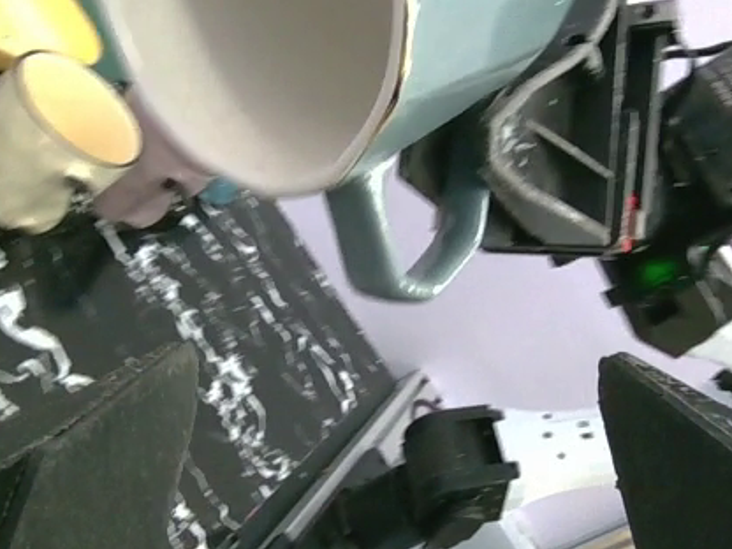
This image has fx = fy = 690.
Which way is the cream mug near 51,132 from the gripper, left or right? Should be left.
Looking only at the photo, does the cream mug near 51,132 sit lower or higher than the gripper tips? The cream mug near 51,132 is higher in the photo.
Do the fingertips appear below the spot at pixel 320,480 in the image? No.
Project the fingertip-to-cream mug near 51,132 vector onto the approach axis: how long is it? I'd say 235 millimeters.
